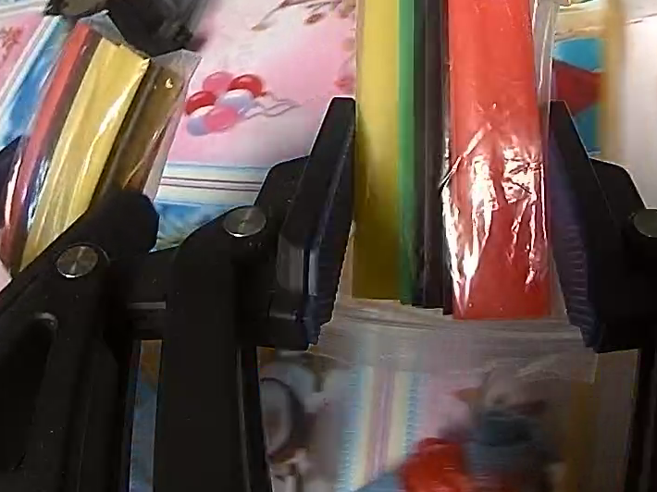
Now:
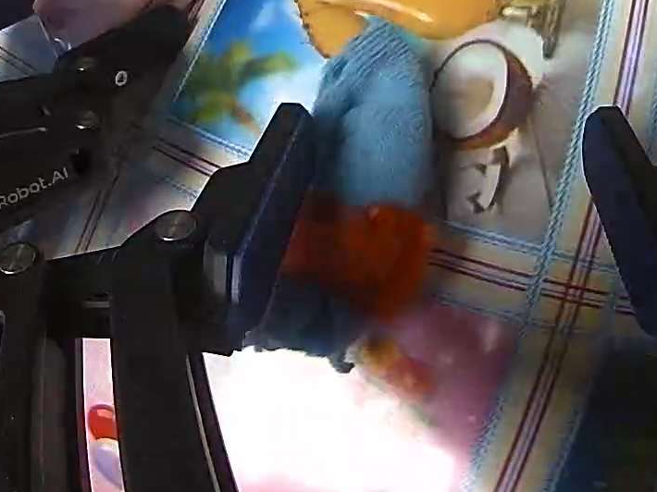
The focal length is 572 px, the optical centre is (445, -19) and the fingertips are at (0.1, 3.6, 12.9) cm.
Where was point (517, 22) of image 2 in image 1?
[292, 362]
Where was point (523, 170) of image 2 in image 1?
[311, 479]
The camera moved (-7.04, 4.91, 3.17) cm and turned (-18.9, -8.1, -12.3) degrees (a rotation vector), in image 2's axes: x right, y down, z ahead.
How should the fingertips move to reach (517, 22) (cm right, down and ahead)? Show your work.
Same point in image 1: (292, 362)
Lens distortion: too large to triangulate
Depth by eye ≈ 17.0 cm
Right of the camera = (x − centre x) × depth ÷ focal length = (517 − 445) × 17.0 ÷ 572 = 2.1 cm
Down from the camera = (y − centre y) × depth ÷ focal length = (22 − (-19)) × 17.0 ÷ 572 = 1.2 cm
From the fingertips = (right, down, depth) − fingertips = (2.1, 1.2, 17.0) − (0.1, 3.6, 12.9) = (2.0, -2.4, 4.1) cm
Between the fingers? no
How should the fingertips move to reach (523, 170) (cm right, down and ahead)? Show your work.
Same point in image 1: (311, 479)
Lens distortion: too large to triangulate
Depth by eye ≈ 14.6 cm
Right of the camera ≈ 2.1 cm
Down from the camera ≈ 5.1 cm
From the fingertips = (right, down, depth) − fingertips = (2.1, 5.1, 14.6) − (0.1, 3.6, 12.9) = (2.0, 1.5, 1.7) cm
Between the fingers? maybe
